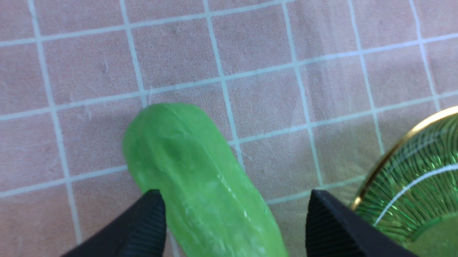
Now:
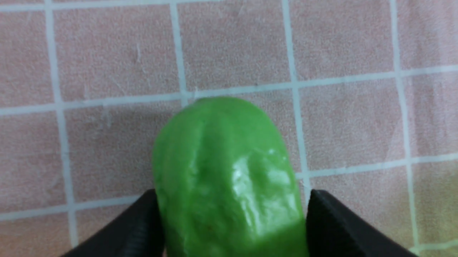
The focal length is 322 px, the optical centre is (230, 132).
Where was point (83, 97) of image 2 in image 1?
[70, 101]
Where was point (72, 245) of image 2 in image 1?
[71, 207]
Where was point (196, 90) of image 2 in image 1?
[151, 88]
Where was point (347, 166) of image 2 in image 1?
[264, 133]
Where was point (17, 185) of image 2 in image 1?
[28, 167]
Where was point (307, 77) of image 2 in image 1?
[231, 72]
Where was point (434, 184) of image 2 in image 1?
[329, 139]
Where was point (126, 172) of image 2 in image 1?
[106, 151]
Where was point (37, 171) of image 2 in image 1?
[41, 156]
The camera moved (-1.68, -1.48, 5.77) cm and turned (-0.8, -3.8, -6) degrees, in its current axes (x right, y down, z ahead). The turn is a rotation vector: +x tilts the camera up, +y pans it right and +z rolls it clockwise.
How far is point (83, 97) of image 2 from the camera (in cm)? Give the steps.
In image 1: (70, 101)
Lens distortion: small
Corrected for the turn = (70, 101) rotated by (0.8, 3.8, 6) degrees = (100, 82)
Disparity in x = 100 - 83 = 17 px
Pixels from centre = 100 - 230 = -130 px
Depth = (focal length × move right - pixels from centre × move ahead) / disparity = (322 × (-1.68) - (-130) × 5.77) / 17 = (-540.96 - (-750.1)) / 17 = 209.14 / 17 = 12.3 cm
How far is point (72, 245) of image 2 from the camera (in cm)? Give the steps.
In image 1: (71, 207)
Lens distortion: small
Corrected for the turn = (71, 207) rotated by (0.8, 3.8, 6) degrees = (91, 185)
Disparity in y = 185 - 245 = -60 px
Pixels from centre = 185 - 132 = 53 px
Depth = (focal length × move down - pixels from centre × move ahead) / disparity = (322 × (-1.48) - 53 × 5.77) / (-60) = (-476.56 - 305.81) / (-60) = -782.37 / (-60) = 13.0 cm
